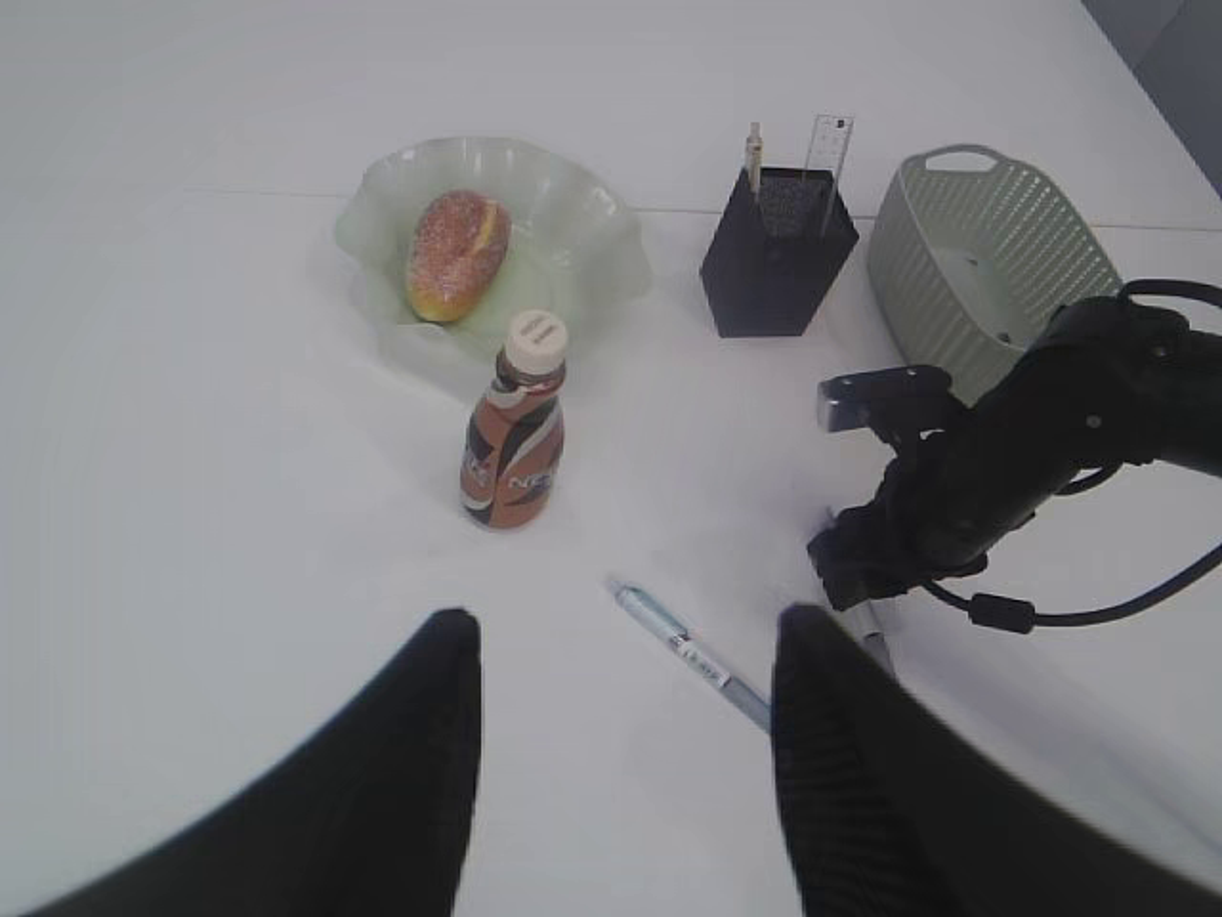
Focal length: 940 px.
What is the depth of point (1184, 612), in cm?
66.4
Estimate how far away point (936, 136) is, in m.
0.931
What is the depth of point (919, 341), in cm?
72.0
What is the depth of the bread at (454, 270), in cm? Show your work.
Physical size ≈ 9.6 cm
Edges: (443, 322), (472, 191)
Apparent size = sqrt((472 - 443)^2 + (322 - 191)^2) = 134 px
Distance = focal length * physical size / apparent size = 940 * 9.6 / 134 = 67.3 cm
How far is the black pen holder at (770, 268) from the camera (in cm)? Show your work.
Physical size ≈ 13.0 cm
Edges: (744, 336), (813, 170)
Apparent size = sqrt((813 - 744)^2 + (336 - 170)^2) = 180 px
Distance = focal length * physical size / apparent size = 940 * 13.0 / 180 = 67.9 cm
